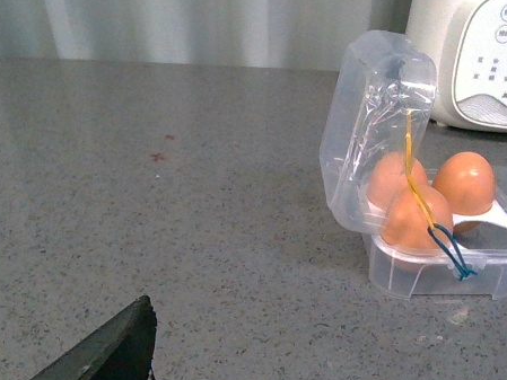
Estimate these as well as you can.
The topmost orange-brown egg @ (465, 177): how far in front of the fingers, along the direction the hand points (metres)? Answer: About 0.185 metres
Which direction and how far sideways to align the fingertips with the topmost orange-brown egg @ (465, 177) (metres)? Answer: 0.098 metres to the right
